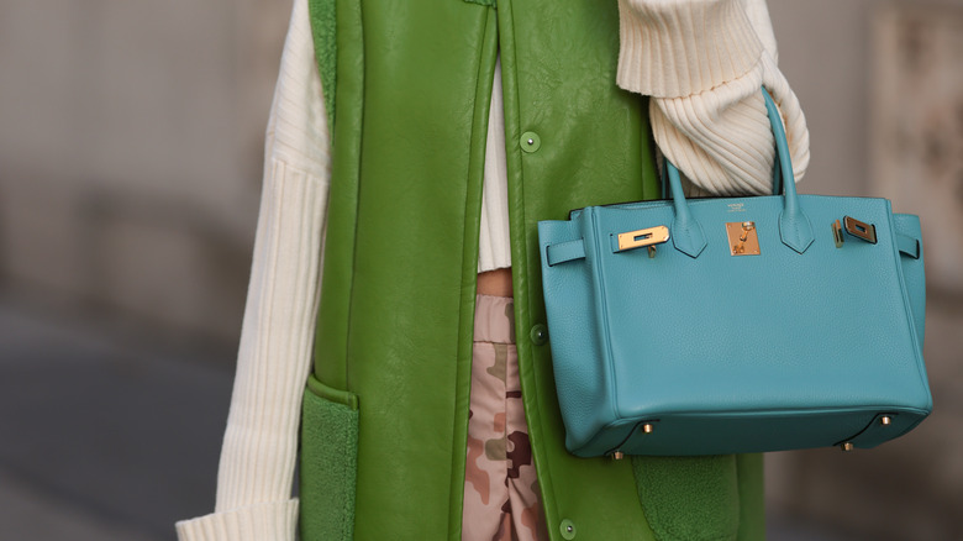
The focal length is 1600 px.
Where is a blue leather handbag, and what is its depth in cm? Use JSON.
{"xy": [735, 321], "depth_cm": 128.5}
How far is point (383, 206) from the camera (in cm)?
139.5
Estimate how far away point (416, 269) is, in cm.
139.1
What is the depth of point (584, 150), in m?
1.395
